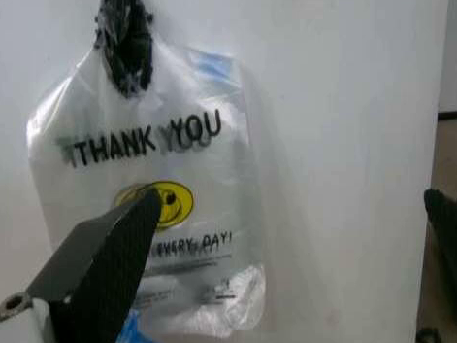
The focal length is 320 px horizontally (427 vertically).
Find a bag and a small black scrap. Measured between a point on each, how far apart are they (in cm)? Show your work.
Bag: at (147, 113), depth ≈ 48.4 cm
Small black scrap: at (123, 40), depth ≈ 45.2 cm
Gap in the image plane ≈ 7.7 cm
Depth gap = 48.4 - 45.2 = 3.2 cm
Distance = √(gap in the image plane² + depth gap²) = √(7.7² + 3.2²) = 8.3 cm
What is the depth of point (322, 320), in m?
0.631
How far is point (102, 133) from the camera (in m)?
0.495
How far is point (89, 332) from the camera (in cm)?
7.8
